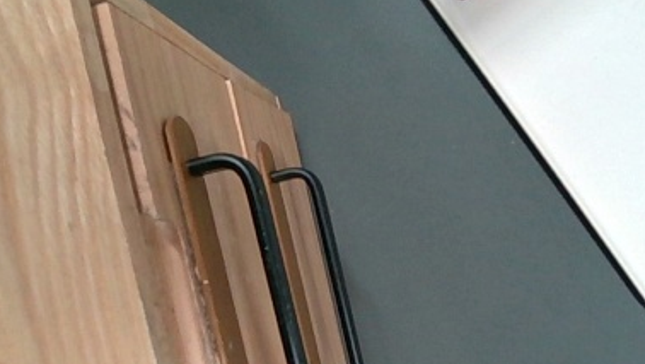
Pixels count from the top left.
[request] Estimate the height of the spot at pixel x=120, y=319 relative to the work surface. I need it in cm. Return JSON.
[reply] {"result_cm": 33.9}
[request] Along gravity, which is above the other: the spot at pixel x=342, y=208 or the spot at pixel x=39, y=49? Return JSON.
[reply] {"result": "spot at pixel x=39, y=49"}
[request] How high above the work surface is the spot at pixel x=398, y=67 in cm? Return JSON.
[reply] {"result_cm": 0.0}
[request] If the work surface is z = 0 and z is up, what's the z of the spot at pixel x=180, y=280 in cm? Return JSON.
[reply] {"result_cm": 30.8}
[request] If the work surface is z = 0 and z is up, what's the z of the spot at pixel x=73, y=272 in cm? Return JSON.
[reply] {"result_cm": 33.9}
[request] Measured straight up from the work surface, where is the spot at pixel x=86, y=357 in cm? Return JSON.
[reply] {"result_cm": 34.0}
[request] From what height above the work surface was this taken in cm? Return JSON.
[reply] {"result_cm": 56.0}
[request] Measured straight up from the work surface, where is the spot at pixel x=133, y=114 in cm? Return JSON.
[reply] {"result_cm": 31.5}
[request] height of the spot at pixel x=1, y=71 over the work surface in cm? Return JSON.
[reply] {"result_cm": 33.8}
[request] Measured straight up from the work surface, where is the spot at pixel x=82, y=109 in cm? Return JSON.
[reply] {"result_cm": 33.8}
